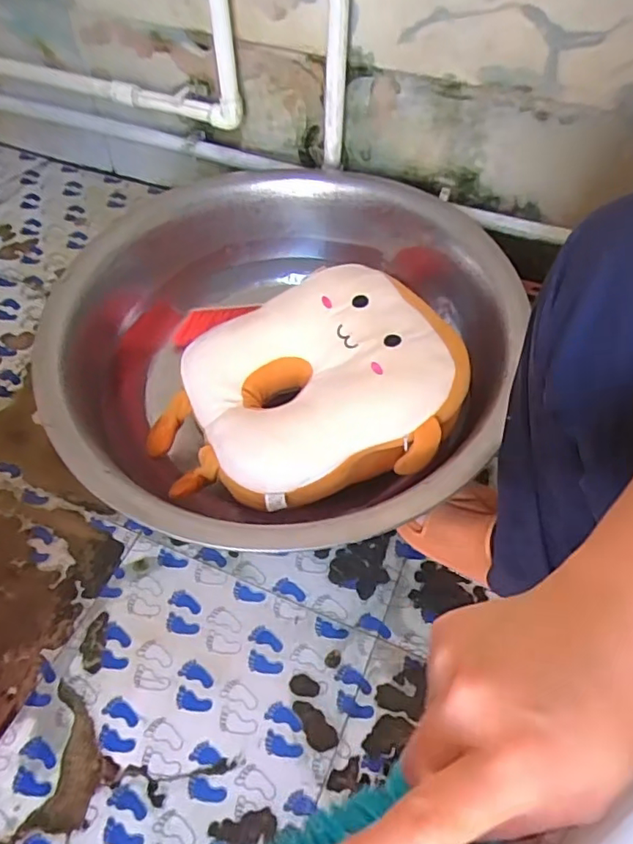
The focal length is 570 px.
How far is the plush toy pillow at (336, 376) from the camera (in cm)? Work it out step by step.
Endpoints: (158, 418), (457, 418)
Real size: about 35.2 cm
Apparent size = 457 - 158 = 299 px
Distance = focal length * real size / apparent size = 570 * 35.2 / 299 = 67.1 cm
